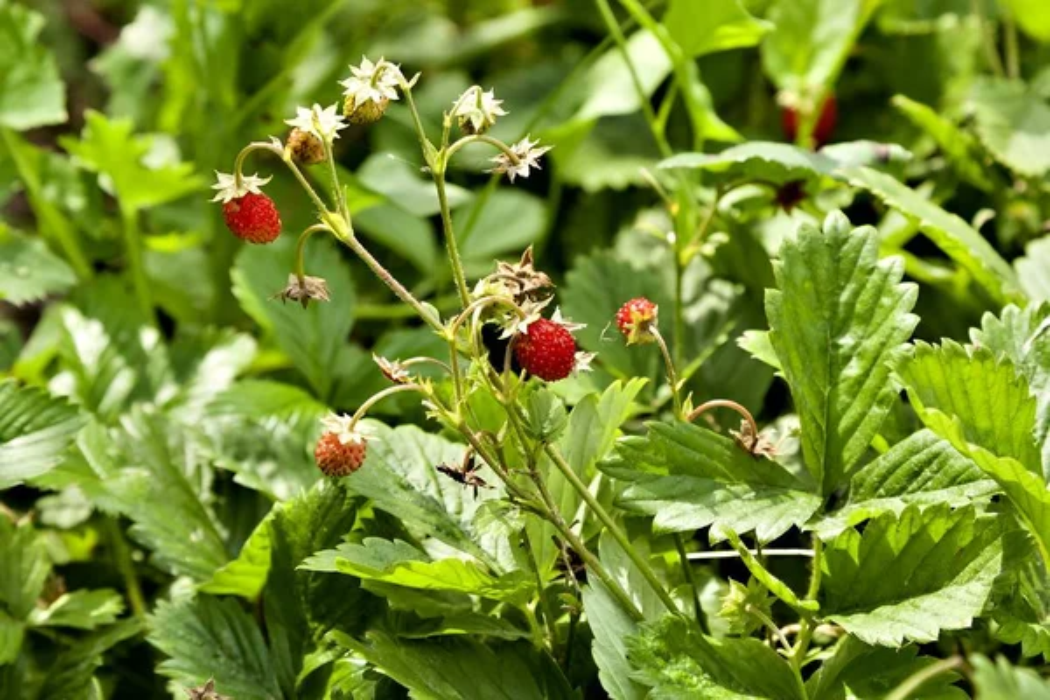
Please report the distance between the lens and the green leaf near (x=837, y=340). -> 43.6 centimeters.
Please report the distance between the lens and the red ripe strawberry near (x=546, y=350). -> 39.0 centimeters.
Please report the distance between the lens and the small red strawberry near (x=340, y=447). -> 39.5 centimeters.
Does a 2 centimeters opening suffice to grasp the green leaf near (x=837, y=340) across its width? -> no
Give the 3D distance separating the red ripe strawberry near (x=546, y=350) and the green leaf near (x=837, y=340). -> My estimate is 7.9 centimeters.
